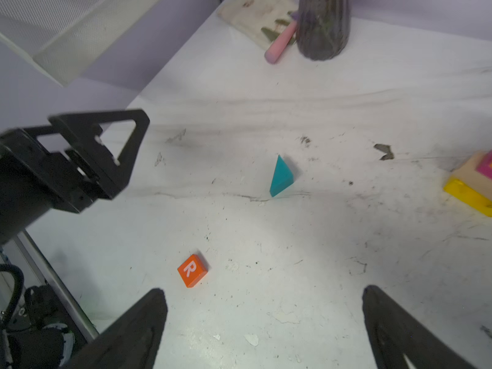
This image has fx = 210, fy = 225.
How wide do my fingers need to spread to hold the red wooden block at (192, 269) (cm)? 3.3 cm.
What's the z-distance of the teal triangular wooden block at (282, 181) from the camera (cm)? 30.0 cm.
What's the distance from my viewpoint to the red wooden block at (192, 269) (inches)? 11.4 in.
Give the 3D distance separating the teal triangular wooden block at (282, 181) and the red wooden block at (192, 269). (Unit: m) 0.172 m.
